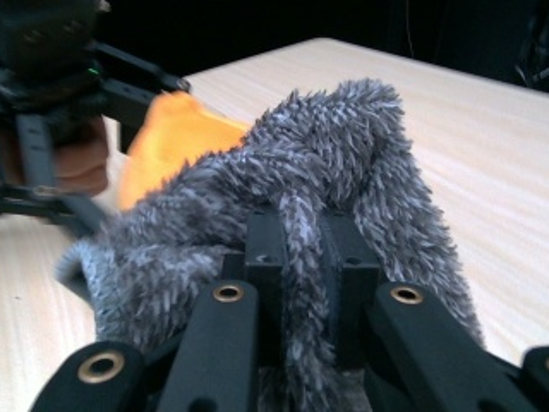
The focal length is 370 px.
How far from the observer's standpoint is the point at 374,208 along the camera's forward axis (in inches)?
3.88

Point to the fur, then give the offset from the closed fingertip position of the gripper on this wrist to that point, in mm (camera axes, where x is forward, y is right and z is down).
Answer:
(325, 163), offset (-16, 9, -19)

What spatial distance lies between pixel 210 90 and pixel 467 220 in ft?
1.257

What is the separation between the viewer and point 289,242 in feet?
0.274

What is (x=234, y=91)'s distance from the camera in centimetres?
51.9

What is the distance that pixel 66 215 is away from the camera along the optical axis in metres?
0.154

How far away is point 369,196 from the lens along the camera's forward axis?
0.099m

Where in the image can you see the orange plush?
(172, 139)

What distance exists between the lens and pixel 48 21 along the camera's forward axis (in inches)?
6.37

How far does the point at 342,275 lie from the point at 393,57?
1.944 ft

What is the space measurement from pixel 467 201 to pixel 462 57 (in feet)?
4.665

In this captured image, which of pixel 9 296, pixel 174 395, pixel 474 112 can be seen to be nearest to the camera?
pixel 174 395

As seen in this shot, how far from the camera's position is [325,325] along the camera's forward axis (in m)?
0.078

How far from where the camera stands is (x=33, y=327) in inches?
9.04

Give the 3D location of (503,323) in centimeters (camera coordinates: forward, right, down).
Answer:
(21.7, 13.0, 6.7)

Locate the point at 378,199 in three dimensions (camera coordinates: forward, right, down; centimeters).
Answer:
(9.9, 2.7, -0.2)

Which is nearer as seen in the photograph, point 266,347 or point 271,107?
point 266,347

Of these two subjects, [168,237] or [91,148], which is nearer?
[168,237]

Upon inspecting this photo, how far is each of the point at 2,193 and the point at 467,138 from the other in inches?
15.38
